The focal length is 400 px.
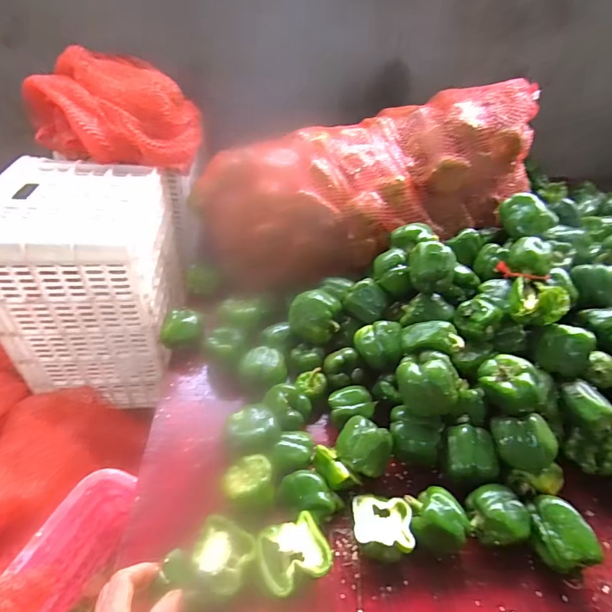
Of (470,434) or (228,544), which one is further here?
(470,434)

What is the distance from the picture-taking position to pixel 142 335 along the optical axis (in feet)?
2.587

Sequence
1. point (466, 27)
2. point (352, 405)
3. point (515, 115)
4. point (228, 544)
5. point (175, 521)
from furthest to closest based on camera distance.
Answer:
1. point (466, 27)
2. point (515, 115)
3. point (352, 405)
4. point (175, 521)
5. point (228, 544)

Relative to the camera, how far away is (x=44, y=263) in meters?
0.661

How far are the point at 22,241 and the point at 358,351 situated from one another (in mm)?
581

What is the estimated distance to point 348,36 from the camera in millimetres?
1110

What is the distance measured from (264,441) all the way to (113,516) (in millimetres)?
317

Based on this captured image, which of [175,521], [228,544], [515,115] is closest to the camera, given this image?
[228,544]

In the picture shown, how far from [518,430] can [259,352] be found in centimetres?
40.2

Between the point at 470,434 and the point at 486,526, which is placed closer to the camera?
the point at 486,526

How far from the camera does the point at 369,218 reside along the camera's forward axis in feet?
2.467

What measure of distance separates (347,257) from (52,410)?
662mm

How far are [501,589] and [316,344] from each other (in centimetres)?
42.3

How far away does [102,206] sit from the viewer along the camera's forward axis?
0.750 m

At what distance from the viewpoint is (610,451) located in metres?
0.580

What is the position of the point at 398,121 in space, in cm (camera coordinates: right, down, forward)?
(19.6, -39.0, 84.3)

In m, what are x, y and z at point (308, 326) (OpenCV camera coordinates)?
(0.004, 0.036, 0.701)

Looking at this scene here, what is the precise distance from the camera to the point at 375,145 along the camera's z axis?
80.1 centimetres

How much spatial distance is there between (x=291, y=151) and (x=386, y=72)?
0.479 meters

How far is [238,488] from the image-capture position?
0.500 m

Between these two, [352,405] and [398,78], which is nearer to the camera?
[352,405]

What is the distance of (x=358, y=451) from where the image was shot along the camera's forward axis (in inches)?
22.10

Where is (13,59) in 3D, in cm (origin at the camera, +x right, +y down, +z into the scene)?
(-79.9, -67.2, 107.9)
